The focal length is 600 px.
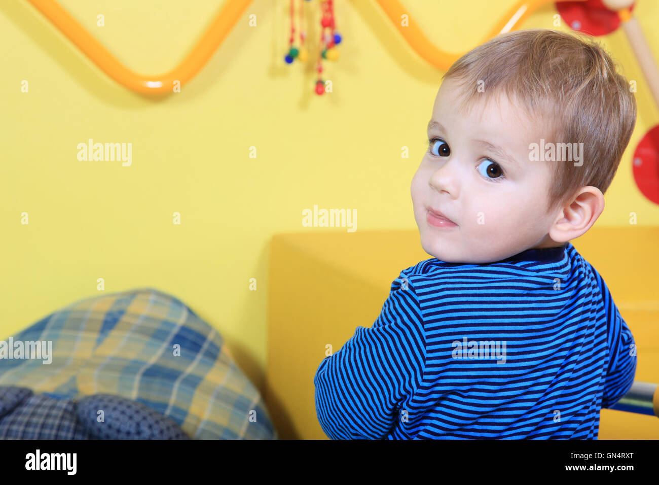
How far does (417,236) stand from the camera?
1.02m

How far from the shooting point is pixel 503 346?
41cm

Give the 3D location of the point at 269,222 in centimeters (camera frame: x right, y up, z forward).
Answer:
(-11, 4, 112)

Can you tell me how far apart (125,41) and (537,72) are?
2.66 feet

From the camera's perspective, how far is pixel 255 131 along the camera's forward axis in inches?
42.6

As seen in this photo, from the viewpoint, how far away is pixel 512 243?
1.40 feet

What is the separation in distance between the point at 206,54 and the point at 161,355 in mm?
505

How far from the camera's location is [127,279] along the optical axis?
1.10 m

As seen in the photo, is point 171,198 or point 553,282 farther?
point 171,198

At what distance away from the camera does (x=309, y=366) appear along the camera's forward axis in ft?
2.98

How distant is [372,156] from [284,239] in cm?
24

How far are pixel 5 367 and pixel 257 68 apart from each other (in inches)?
26.0

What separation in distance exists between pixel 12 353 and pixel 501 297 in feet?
3.02

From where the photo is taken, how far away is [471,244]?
42 centimetres

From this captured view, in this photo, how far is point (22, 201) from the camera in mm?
1032

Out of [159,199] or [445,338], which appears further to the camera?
[159,199]

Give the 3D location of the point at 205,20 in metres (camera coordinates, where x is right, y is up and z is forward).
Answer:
(-0.21, 0.38, 1.03)

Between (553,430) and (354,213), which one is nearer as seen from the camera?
(553,430)

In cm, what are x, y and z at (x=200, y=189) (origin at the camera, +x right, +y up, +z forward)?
(-23, 10, 109)

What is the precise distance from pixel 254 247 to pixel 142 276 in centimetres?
21

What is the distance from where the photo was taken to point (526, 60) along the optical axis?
414 mm
